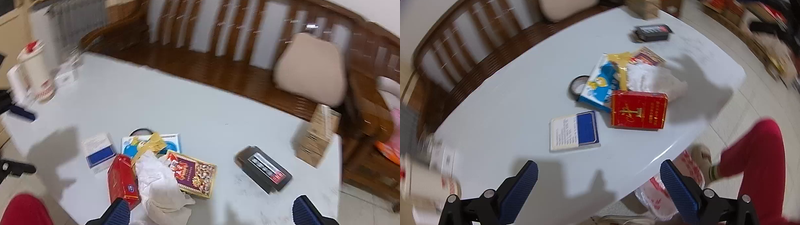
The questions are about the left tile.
[request] Is the black flat pack near [263, 168] more than 10 centimeters in width?
[reply] No.
[request] Determine whether the crumpled white tissue wad near [163, 195] or the slatted brown wooden bench near [212, 40] is closer to the camera.
[reply] The crumpled white tissue wad.
